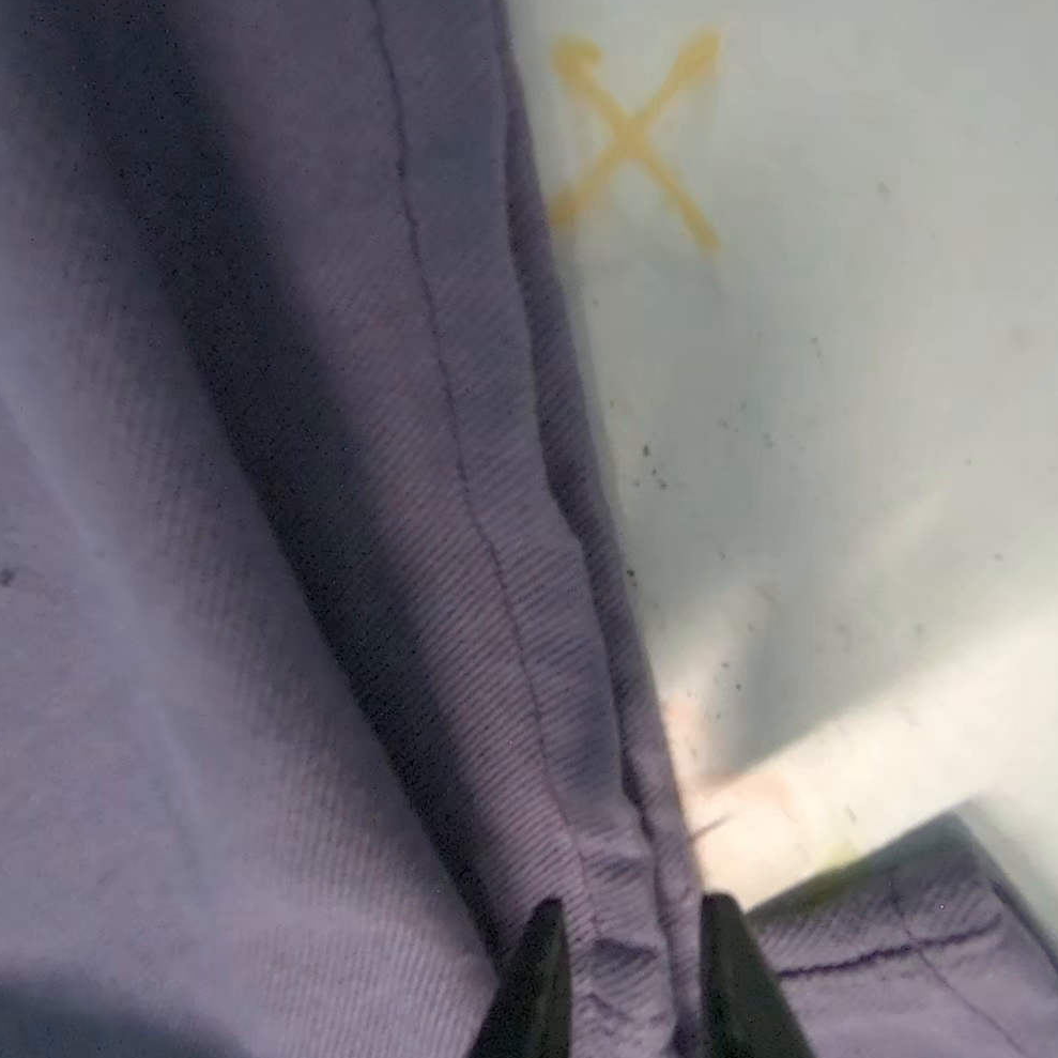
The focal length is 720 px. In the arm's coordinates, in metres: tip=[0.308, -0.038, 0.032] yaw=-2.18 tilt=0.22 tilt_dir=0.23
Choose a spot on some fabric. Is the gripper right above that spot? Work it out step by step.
Fabric: at (121, 717)
Spot straight below the gripper: (631, 842)
Error right in the picture ≈ -0.078 m
Error up in the picture ≈ 0.016 m
Picture right, in the arm's axes = (cos(yaw), sin(yaw)) = (cos(-2.18), sin(-2.18)) = (-0.572, -0.820)
Picture up, in the arm's axes = (-sin(yaw), cos(yaw)) = (0.820, -0.572)
Move = error right × picture right + error up × picture up = -0.078 × (-0.572, -0.820) + 0.016 × (0.820, -0.572) = (0.058, 0.055) m
New position = tip + move = (0.308, -0.038) + (0.058, 0.055) = (0.366, 0.017) m
Distance to move = √(0.058² + 0.055²) = 0.080 m
Lined up (within 0.02 m)? 0.080 ≥ 0.02, so no
